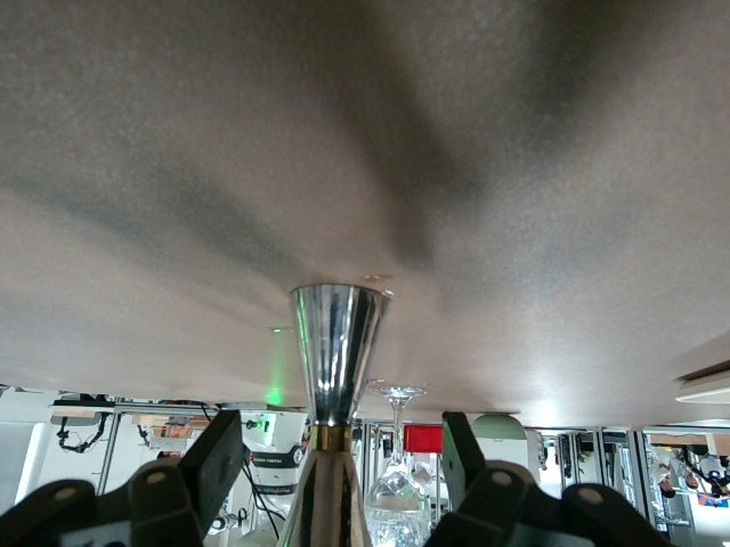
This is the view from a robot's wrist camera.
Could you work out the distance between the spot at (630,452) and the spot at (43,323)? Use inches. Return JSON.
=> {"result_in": 67.2}
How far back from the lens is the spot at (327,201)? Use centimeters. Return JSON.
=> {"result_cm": 10.1}
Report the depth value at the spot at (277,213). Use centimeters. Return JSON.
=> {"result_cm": 10.8}
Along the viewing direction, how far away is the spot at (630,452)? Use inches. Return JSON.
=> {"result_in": 57.7}
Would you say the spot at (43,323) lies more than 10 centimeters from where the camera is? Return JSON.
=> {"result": true}
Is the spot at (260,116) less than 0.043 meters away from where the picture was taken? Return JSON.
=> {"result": false}
